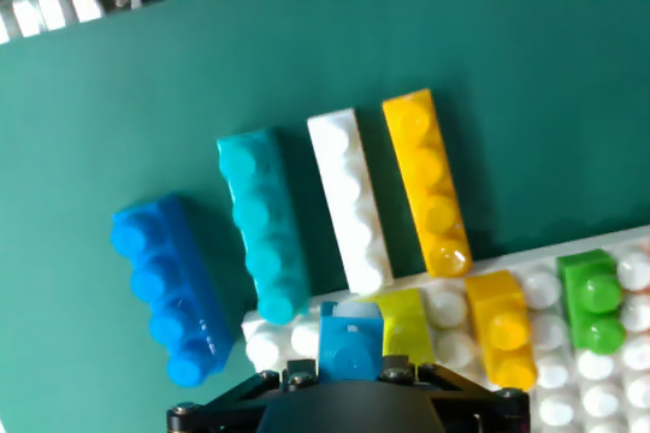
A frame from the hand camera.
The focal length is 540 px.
Operator: Suppose the yellow brick near (409, 110) and the blue brick near (152, 239) swapped positions. From the camera's view, which side of the blue brick near (152, 239) would the yellow brick near (409, 110) sit on, left or right?
Robot: Left
Operator: Which would survive longer if the image were gradually cropped from the right: the blue brick near (152, 239) or the yellow brick near (409, 110)?
Robot: The blue brick
